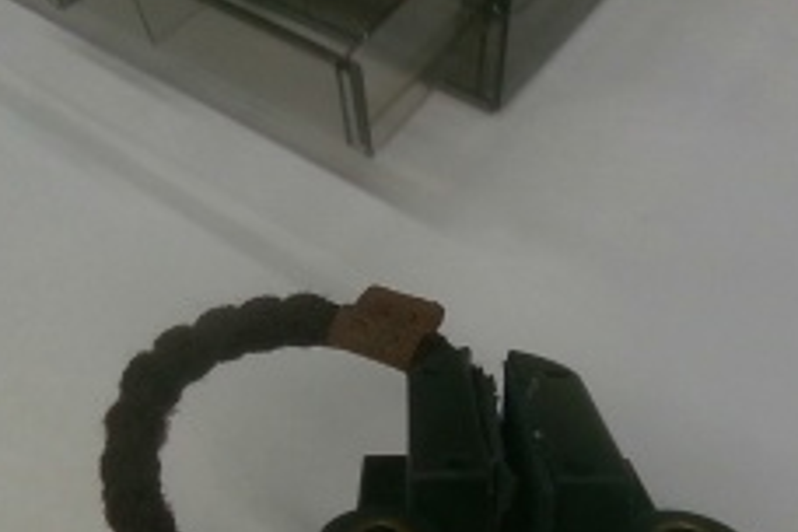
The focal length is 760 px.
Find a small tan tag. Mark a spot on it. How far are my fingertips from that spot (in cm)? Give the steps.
Where the fingertips would meet: pixel (471, 436), depth ≈ 11.2 cm
Small tan tag: pixel (383, 323), depth ≈ 9.9 cm
Forward = object depth - fingertip depth = 9.9 - 11.2 = -1.3 cm
Right of the fingertips ≈ -1.2 cm
Down from the fingertips ≈ -1.6 cm
Distance = sqrt(forward^2 + right^2 + down^2) = sqrt((-1.3)^2 + (-1.2)^2 + (-1.6)^2) = 2.4 cm
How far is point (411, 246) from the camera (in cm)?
22.7
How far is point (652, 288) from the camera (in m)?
0.219
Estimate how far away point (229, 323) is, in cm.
9.6
